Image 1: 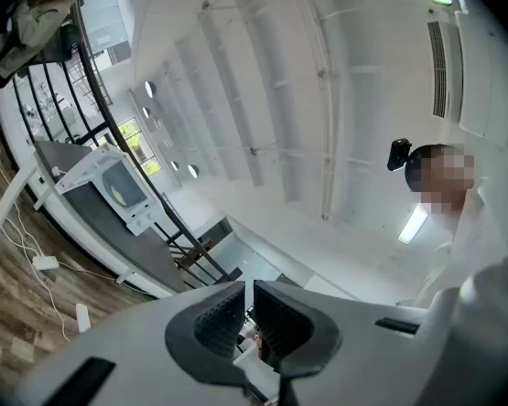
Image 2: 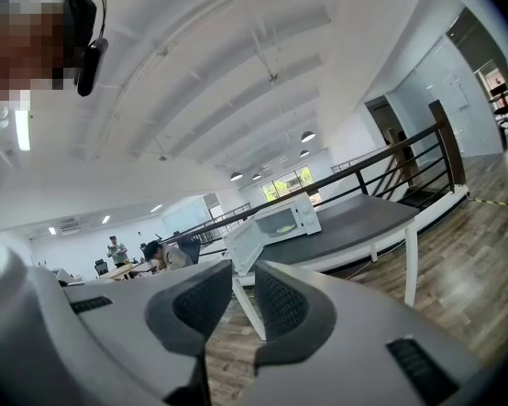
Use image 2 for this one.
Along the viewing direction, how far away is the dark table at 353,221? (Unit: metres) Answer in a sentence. Along the camera's viewing axis, the dark table at 353,221 is 0.8 meters out.
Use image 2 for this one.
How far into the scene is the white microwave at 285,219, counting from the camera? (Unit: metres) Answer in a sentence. From where the picture was taken, the white microwave at 285,219 is about 1.3 meters away.
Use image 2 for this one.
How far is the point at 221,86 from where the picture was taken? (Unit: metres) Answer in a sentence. The estimated depth of the point at 221,86 from the camera is 2.5 meters.
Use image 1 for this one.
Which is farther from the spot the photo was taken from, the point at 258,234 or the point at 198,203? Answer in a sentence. Between the point at 258,234 and the point at 198,203, the greater distance from the camera belongs to the point at 198,203.
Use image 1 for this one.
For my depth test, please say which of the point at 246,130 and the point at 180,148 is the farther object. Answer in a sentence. Of the point at 246,130 and the point at 180,148, the more distant from the viewpoint is the point at 180,148.
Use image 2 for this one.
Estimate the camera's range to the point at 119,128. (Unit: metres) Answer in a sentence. The distance between the lens and the point at 119,128 is 2.1 meters.
